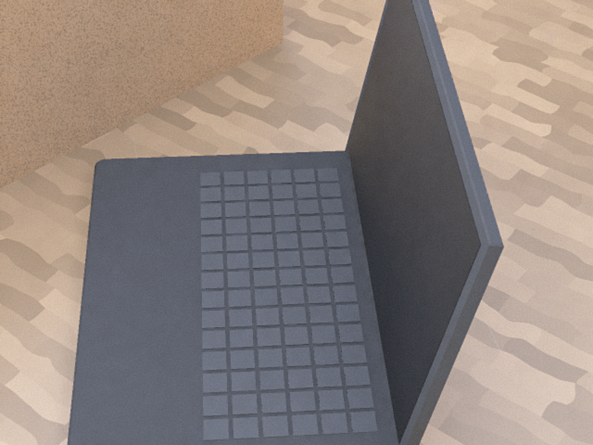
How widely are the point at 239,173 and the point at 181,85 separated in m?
0.137

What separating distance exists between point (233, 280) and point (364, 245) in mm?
102

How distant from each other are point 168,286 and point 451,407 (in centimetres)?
22.0

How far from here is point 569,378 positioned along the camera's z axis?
750 mm

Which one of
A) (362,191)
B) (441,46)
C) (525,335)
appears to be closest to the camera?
(441,46)

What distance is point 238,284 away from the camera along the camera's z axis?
794 mm

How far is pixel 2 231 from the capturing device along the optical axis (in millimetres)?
851

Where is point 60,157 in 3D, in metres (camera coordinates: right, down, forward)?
(-0.198, -0.055, 0.918)

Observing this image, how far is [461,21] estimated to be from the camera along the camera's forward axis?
3.547 ft

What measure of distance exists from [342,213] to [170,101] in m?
0.219

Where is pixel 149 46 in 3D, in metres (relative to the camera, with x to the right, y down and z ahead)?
(-0.124, -0.149, 0.926)

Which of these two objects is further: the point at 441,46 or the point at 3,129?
the point at 3,129

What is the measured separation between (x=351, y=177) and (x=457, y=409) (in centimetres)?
22.9

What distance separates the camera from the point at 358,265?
0.811 m

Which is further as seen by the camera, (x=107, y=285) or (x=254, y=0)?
(x=254, y=0)

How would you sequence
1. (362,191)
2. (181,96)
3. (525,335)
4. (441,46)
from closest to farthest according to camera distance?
(441,46), (525,335), (362,191), (181,96)

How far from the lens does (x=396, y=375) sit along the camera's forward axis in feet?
2.303

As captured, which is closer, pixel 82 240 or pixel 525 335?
pixel 525 335

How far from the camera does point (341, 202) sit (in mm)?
861

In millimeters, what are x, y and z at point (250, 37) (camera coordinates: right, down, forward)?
(-42, -171, 1012)

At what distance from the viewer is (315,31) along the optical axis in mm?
1065

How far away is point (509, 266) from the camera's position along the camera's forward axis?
82.9 centimetres

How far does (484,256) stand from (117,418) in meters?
0.278
